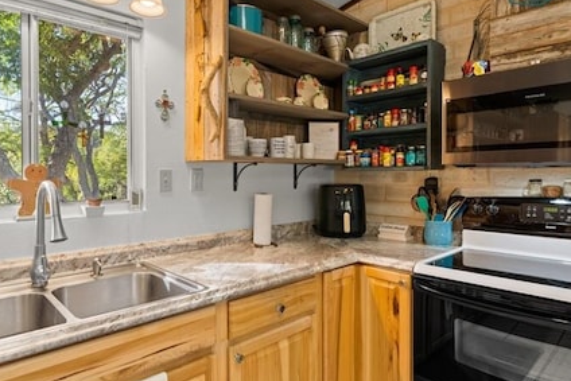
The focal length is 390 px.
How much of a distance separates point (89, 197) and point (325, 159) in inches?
51.0

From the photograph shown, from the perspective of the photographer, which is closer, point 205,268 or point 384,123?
point 205,268

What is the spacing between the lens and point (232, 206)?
83.8 inches

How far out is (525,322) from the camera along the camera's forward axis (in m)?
1.39

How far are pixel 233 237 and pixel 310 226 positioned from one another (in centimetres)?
65

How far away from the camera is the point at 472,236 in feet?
6.82

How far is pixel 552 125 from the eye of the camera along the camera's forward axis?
5.55 feet

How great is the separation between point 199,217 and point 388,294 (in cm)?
97

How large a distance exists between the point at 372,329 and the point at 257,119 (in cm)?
126

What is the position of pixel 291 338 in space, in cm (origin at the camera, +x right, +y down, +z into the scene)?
(2, 61, 162)

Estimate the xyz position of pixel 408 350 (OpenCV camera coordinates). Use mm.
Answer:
(527, 692, 1738)

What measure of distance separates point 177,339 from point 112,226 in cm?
68

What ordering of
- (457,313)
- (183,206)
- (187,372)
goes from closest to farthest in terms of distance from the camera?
(187,372), (457,313), (183,206)

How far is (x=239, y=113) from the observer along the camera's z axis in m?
2.10

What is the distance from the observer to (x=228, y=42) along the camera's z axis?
183 cm

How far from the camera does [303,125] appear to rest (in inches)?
99.3

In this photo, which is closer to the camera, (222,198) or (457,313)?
(457,313)

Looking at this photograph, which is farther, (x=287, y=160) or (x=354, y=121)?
(x=354, y=121)

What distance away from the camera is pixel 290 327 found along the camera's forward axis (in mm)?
1609

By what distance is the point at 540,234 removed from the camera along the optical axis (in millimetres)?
1876

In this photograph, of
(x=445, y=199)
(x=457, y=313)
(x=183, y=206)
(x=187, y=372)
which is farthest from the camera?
(x=445, y=199)

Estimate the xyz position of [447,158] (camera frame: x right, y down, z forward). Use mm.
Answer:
(790, -160, 1985)

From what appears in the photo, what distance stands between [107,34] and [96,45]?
2.7 inches
